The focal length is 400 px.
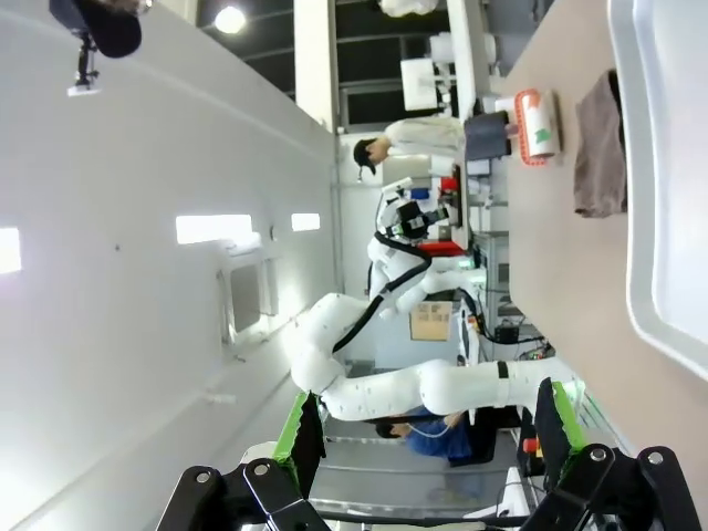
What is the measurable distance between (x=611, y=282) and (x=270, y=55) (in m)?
6.72

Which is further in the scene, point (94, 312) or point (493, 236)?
point (493, 236)

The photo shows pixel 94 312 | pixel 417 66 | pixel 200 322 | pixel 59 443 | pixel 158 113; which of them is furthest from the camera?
pixel 417 66

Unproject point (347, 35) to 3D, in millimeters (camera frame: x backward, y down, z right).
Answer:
(-5992, -4076, -5)

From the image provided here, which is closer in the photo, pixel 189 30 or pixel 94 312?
pixel 94 312

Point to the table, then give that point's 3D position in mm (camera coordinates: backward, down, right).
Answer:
(554,245), at (-663, -59, 372)

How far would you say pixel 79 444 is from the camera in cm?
152.1

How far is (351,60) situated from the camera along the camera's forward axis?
6.07 metres

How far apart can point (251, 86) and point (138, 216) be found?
2075 mm

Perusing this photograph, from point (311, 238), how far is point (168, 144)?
2.79 meters

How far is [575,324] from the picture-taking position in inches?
21.94

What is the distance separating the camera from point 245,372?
3246 mm

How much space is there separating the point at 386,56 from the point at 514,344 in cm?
545.8

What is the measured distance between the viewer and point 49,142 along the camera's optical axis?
1.43 metres

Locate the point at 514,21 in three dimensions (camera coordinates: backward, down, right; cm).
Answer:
(-279.2, -221.1, 144.0)

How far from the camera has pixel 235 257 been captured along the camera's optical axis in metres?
3.21

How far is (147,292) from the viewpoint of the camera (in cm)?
216.6

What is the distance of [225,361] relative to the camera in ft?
9.74
